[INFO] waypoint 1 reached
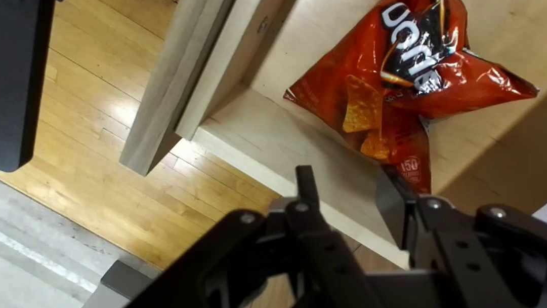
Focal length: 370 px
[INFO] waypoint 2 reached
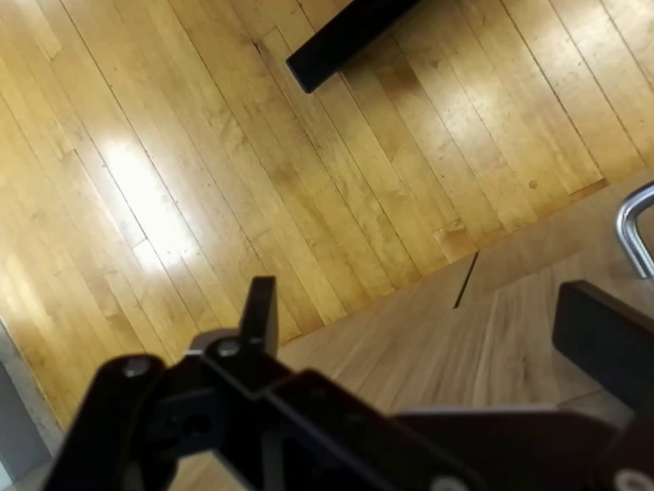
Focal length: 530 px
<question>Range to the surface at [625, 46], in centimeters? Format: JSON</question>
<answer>{"estimate_cm": 91.1}</answer>
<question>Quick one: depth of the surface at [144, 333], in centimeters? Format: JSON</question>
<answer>{"estimate_cm": 140.4}</answer>
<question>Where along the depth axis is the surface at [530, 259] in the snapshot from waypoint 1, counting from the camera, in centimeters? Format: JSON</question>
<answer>{"estimate_cm": 10.6}</answer>
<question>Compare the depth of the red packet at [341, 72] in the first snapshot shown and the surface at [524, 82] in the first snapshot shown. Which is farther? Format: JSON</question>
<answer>{"estimate": "red packet at [341, 72] in the first snapshot shown"}</answer>
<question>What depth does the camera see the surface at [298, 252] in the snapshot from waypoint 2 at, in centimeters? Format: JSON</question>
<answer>{"estimate_cm": 121.0}</answer>
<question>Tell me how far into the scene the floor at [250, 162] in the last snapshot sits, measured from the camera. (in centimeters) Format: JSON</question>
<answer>{"estimate_cm": 120.6}</answer>
